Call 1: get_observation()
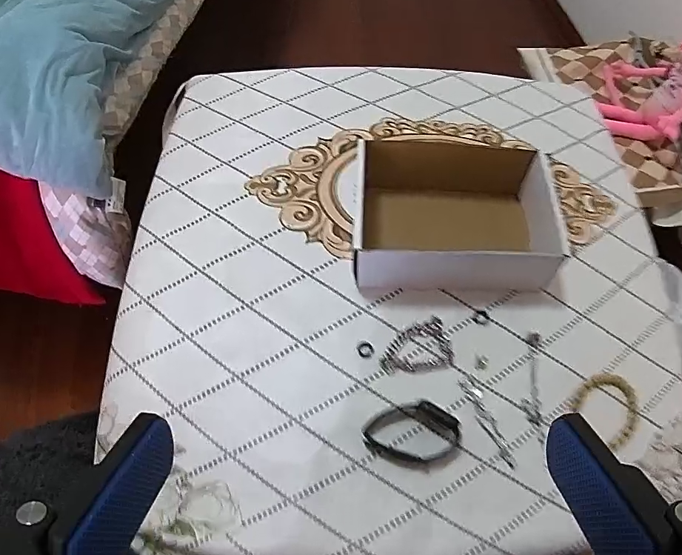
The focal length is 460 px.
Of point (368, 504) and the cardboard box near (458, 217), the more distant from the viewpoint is the cardboard box near (458, 217).
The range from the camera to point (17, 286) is 68.3 cm.
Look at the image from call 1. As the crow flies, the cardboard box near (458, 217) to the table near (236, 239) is 22.5 cm.
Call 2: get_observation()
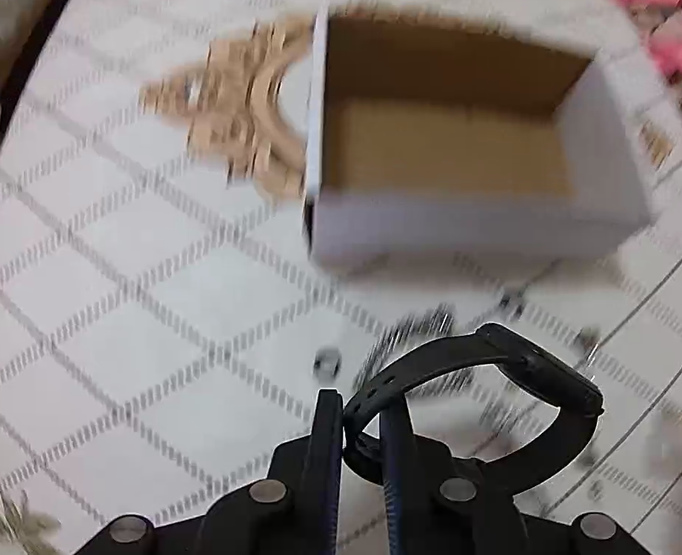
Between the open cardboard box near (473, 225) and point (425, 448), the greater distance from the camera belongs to the open cardboard box near (473, 225).
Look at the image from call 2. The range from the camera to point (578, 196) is 27.4 cm.
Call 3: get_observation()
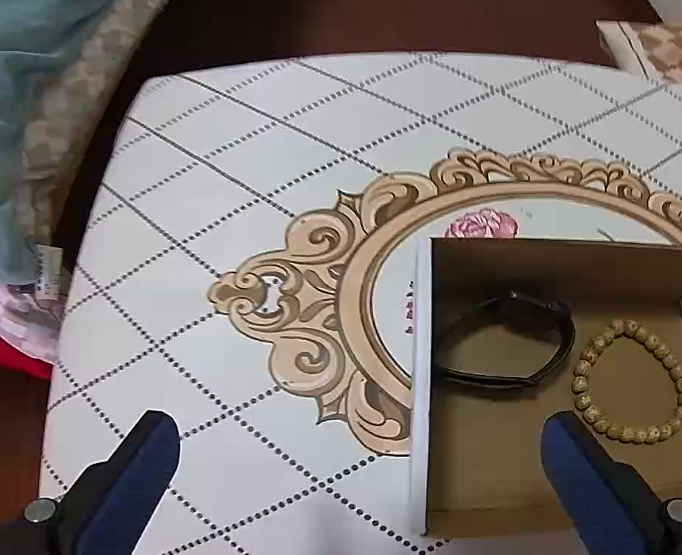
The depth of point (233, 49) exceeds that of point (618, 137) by 75.4 cm.
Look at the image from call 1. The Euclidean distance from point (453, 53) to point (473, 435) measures 127.3 cm.
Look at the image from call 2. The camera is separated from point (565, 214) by 20.0 cm.
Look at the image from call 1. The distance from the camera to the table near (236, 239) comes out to 44.6 cm.
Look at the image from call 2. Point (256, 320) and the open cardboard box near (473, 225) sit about 12.2 cm from each other.
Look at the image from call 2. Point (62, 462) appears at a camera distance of 20.2 cm.
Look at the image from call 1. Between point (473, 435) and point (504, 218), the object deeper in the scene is point (504, 218).
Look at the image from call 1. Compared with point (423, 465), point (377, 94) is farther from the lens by 19.5 cm.
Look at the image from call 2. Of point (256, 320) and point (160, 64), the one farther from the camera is point (160, 64).
